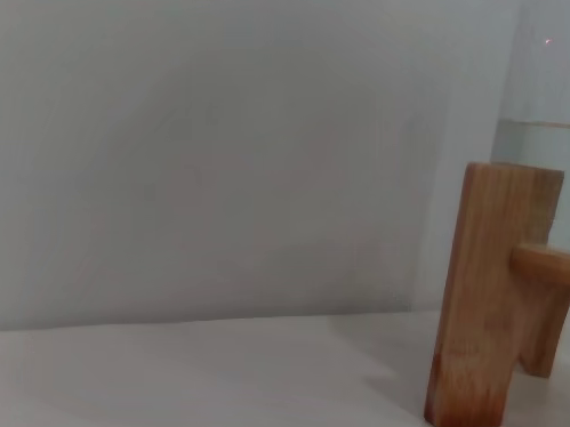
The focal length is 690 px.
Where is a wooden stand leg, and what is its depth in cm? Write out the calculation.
Position in the image: (508, 201)
Endpoints: (444, 290), (520, 304)
Span in the image = √((520 − 444)² + (304 − 290)²) = 77 px
True span ≈ 4.2 cm
Distance = focal length × true span ÷ span in the image = 690 × 4.2 ÷ 77 = 37.6 cm
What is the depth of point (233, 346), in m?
0.459
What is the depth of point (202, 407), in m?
0.364
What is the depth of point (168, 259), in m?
0.495
